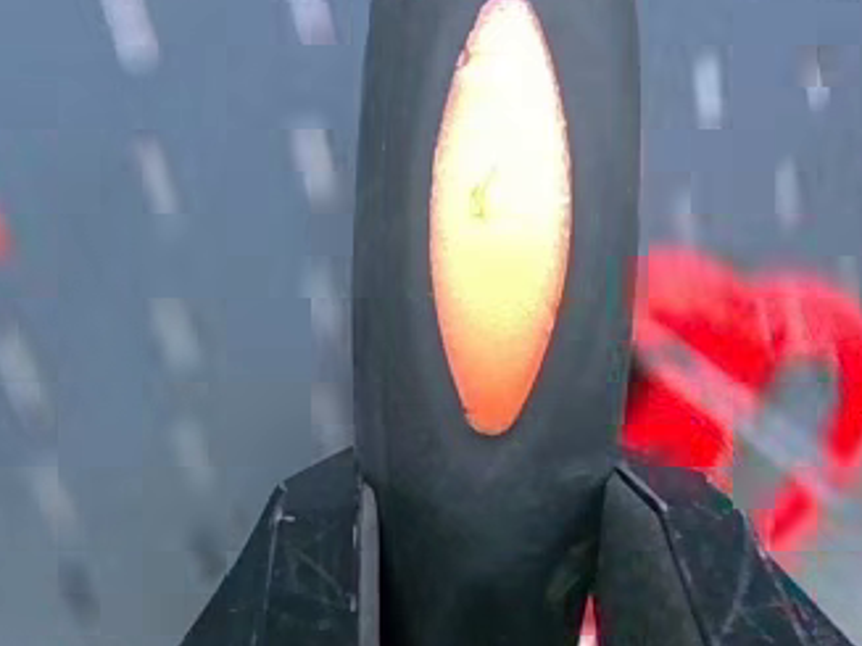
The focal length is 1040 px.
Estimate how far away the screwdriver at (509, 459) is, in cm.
9.0
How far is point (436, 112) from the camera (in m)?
0.082
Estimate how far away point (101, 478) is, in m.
0.165
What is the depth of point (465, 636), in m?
0.087
